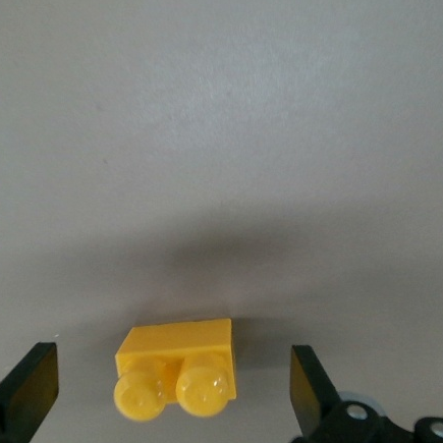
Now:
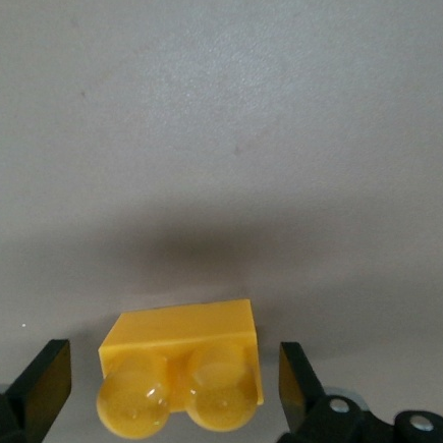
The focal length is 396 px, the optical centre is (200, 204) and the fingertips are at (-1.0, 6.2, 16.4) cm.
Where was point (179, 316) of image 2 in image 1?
[176, 331]
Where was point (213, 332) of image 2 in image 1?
[199, 344]
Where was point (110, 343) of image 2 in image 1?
[123, 351]
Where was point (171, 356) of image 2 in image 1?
[169, 361]
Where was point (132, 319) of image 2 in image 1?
[140, 332]
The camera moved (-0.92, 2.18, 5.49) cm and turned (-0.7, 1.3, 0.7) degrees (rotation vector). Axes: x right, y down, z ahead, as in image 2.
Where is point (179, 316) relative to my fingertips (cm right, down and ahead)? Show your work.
Same point in image 1: (176, 331)
Lens distortion: small, but the shift is too small to rely on once the turn is undone
Depth by eye ≈ 17.5 cm
Right of the camera = (x - centre x) * depth / focal length = (179 - 200) * 17.5 / 396 = -0.9 cm
Down from the camera = (y - centre y) * depth / focal length = (316 - 204) * 17.5 / 396 = 4.9 cm
From the fingertips = (right, down, depth) - fingertips = (-0.9, 4.9, 17.5) - (-1.0, 6.2, 16.4) = (0.1, -1.3, 1.1) cm
Between the fingers? maybe
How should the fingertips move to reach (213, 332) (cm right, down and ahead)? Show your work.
Same point in image 1: (199, 344)
Lens distortion: small
Without the rotation = (199, 344) rotated by (0.7, -1.3, -0.7) degrees = (192, 339)
Parallax in x = 192 - 213 = -21 px
Pixels from centre = 192 - 200 = -8 px
Depth = (focal length * move right - pixels from centre * move ahead) / parallax = (396 * (-0.92) - (-8) * 5.49) / (-21) = (-364.32 - (-43.92)) / (-21) = -320.4 / (-21) = 15.3 cm
Right of the camera = (x - centre x) * depth / focal length = (213 - 200) * 15.3 / 396 = 0.5 cm
Down from the camera = (y - centre y) * depth / focal length = (332 - 204) * 15.3 / 396 = 4.9 cm
From the fingertips = (right, down, depth) - fingertips = (0.5, 4.9, 15.3) - (-1.0, 6.2, 16.4) = (1.5, -1.3, -1.1) cm
Between the fingers? maybe
